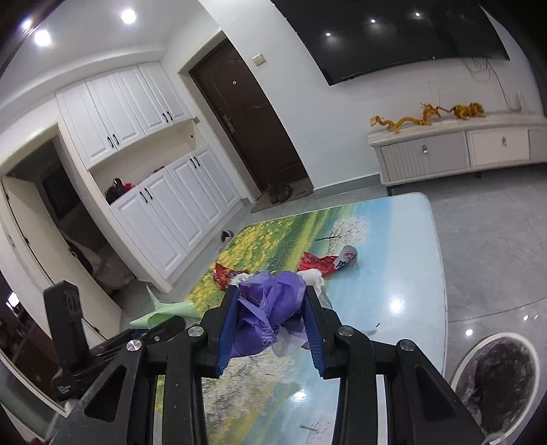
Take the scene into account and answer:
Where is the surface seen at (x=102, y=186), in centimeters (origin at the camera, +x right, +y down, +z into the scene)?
(-161.5, -50.7, 150.5)

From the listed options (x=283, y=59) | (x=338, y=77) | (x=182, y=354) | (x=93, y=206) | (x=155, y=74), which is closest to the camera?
(x=182, y=354)

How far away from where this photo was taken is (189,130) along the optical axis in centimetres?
230.1

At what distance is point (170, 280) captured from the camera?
5.900 ft

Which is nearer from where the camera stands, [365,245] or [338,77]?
[365,245]

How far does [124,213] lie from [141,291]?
1.16 metres

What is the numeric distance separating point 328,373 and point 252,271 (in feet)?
1.40

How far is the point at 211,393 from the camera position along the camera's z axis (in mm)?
257

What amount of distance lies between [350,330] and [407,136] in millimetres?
1268

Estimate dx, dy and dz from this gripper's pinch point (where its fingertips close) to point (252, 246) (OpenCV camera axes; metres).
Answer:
(-0.051, -0.015, 0.466)

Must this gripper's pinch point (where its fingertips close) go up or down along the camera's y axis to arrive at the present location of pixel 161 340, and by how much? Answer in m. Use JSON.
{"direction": "down", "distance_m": 0.066}

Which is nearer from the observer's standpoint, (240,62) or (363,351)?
(363,351)

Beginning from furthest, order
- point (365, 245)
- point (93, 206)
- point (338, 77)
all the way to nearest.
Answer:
point (93, 206), point (338, 77), point (365, 245)

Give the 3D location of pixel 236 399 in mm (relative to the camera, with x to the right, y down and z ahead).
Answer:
(-49, 231, 234)

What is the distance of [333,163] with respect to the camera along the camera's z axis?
60.34 inches

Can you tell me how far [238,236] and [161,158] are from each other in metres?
2.00

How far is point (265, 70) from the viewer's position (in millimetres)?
1223

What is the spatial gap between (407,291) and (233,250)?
49.9 centimetres

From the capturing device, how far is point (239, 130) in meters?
2.34

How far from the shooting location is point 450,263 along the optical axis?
2.123 feet

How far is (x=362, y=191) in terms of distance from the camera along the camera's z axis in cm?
149.6

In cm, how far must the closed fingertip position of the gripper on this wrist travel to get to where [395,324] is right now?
19.7

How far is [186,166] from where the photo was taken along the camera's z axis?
2.07 m

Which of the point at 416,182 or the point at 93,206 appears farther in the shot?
the point at 93,206

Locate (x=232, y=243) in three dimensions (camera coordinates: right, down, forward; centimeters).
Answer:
(-12.5, 1.6, 68.4)

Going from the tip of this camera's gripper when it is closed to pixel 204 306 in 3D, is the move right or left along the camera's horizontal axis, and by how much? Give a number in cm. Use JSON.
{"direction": "left", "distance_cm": 15.8}

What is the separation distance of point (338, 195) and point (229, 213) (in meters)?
1.37
